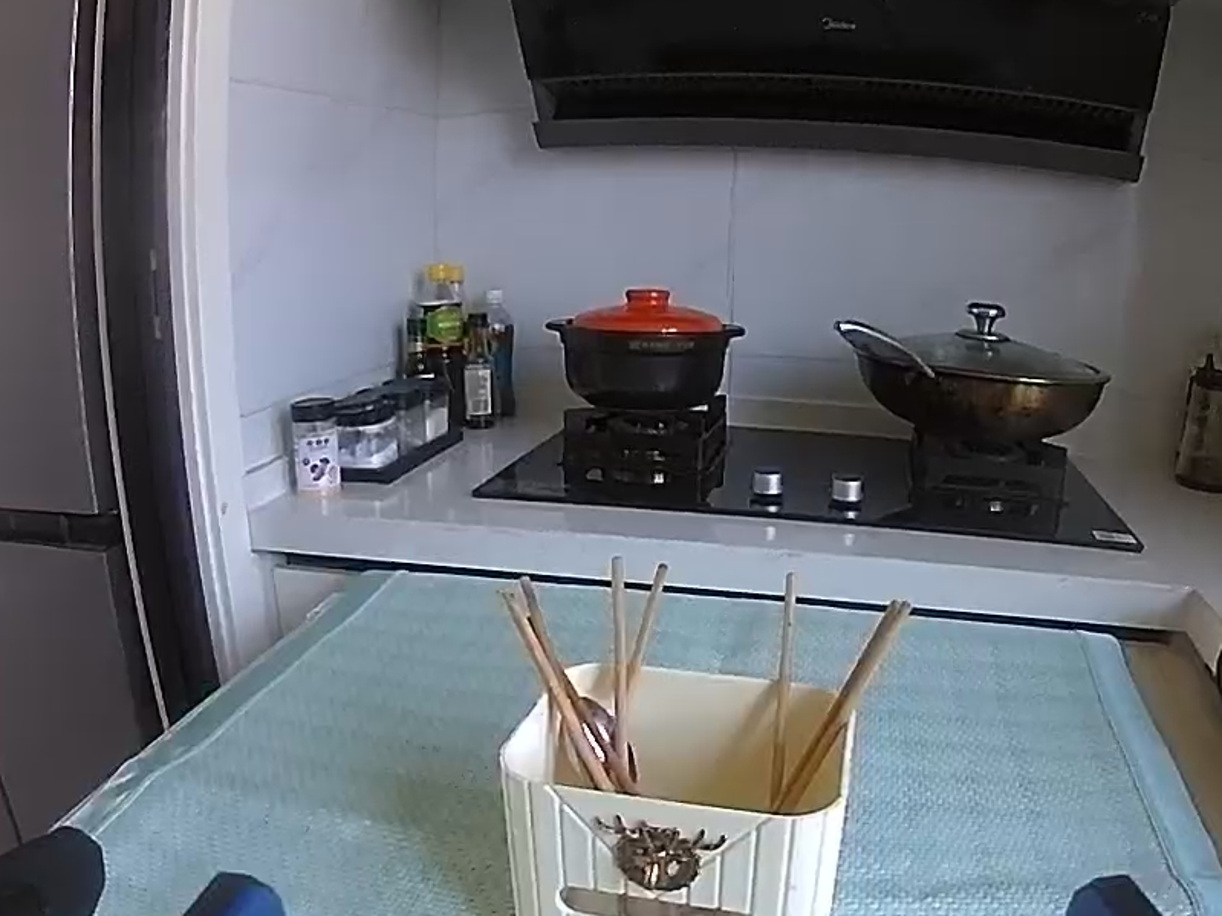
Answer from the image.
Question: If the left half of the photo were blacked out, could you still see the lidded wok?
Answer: yes

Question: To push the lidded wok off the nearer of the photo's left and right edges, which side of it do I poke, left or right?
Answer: left

